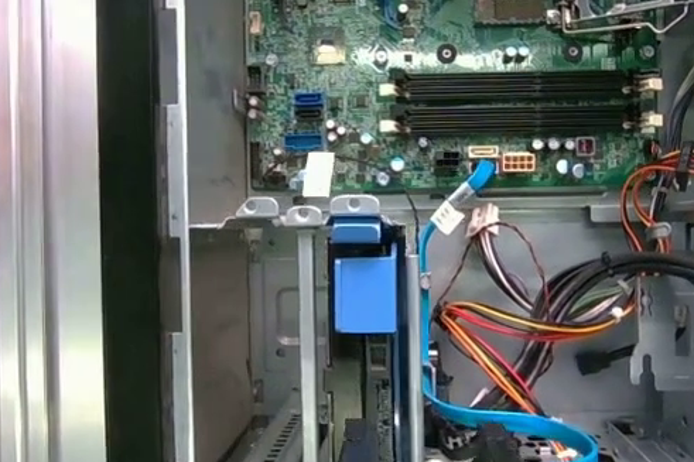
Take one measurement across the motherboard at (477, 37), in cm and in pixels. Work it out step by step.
True size: about 24.4 cm
Endpoints: (248, 37), (657, 37)
Size in the image = 657 - 248 = 409 px
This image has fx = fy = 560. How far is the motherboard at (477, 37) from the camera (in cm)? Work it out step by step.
Distance from the camera = focal length * true size / size in the image = 560 * 24.4 / 409 = 33.4 cm
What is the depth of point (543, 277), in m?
0.340
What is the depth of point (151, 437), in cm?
18.0
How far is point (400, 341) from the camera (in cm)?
20.5
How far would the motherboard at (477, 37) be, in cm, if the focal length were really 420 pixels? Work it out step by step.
Distance from the camera = focal length * true size / size in the image = 420 * 24.4 / 409 = 25.1 cm
